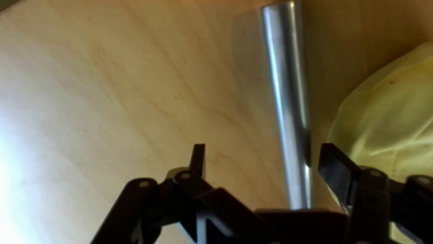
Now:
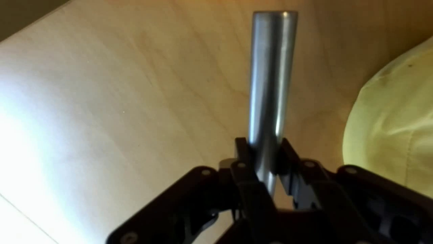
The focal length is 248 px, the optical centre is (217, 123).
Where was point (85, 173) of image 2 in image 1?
[43, 199]
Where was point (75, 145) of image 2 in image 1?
[29, 170]
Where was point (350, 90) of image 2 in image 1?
[330, 106]
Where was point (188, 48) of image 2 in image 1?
[150, 62]
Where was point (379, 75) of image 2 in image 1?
[358, 90]
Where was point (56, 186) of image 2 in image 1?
[11, 214]
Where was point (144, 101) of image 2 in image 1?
[104, 120]
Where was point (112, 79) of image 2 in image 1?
[66, 96]
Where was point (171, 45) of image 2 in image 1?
[131, 59]
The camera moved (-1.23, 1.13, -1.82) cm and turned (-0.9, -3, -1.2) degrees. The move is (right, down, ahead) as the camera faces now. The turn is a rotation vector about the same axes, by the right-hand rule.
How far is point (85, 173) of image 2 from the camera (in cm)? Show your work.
Same point in image 1: (43, 199)
Lens distortion: small
With the camera's turn undone = (43, 199) rotated by (0.9, 3, 1.2) degrees = (61, 189)
Disparity in x = 61 - 85 = -24 px
Pixels from centre = 61 - 217 = -156 px
Depth = (focal length * move right - pixels from centre * move ahead) / disparity = (248 * (-1.23) - (-156) * (-1.82)) / (-24) = (-305.04 - 283.92) / (-24) = -588.96 / (-24) = 24.5 cm
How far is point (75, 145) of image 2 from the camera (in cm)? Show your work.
Same point in image 1: (29, 170)
Lens distortion: small
With the camera's turn undone = (29, 170) rotated by (0.9, 3, 1.2) degrees = (48, 161)
Disparity in x = 48 - 75 = -27 px
Pixels from centre = 48 - 217 = -169 px
Depth = (focal length * move right - pixels from centre * move ahead) / disparity = (248 * (-1.23) - (-169) * (-1.82)) / (-27) = (-305.04 - 307.58) / (-27) = -612.62 / (-27) = 22.7 cm
